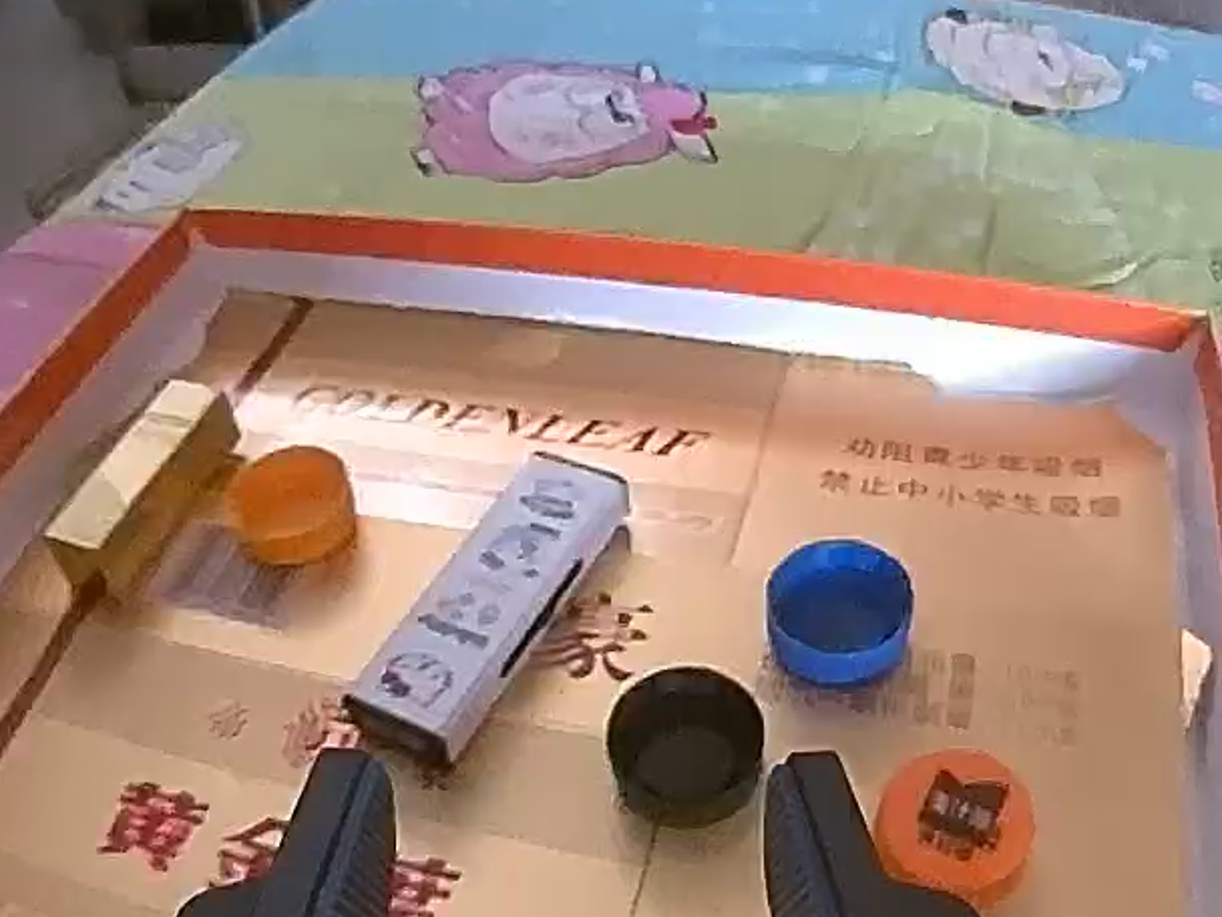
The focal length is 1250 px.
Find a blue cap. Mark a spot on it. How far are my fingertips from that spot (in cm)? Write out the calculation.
Where the fingertips would meet: at (600, 804), depth ≈ 12.9 cm
Blue cap: at (839, 596), depth ≈ 25.6 cm
Forward = object depth − fingertip depth = 25.6 − 12.9 = 12.7 cm
Right of the fingertips ≈ 5.1 cm
Down from the fingertips ≈ -0.8 cm
Total distance = √(forward² + right² + down²) = √(12.7² + 5.1² + (-0.8)²) = 13.7 cm
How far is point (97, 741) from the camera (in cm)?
25.4
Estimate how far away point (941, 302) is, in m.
0.312
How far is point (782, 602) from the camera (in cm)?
25.5
